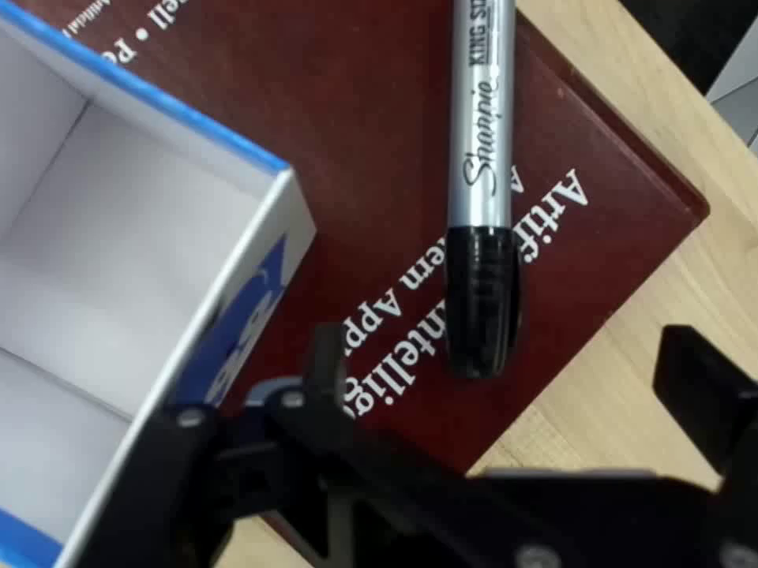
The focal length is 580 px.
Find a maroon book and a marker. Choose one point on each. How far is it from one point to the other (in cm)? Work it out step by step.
Maroon book: at (322, 80), depth ≈ 20.5 cm
Marker: at (483, 265), depth ≈ 18.6 cm
Difference across the image ≈ 8.6 cm
Depth difference = 20.5 - 18.6 = 1.9 cm
Straight-line distance = √(difference across the image² + depth difference²) = √(8.6² + 1.9²) = 8.8 cm
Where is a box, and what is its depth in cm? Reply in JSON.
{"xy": [101, 226], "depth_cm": 19.6}
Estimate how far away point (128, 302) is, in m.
0.195
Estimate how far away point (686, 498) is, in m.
0.092
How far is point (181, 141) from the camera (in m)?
0.154
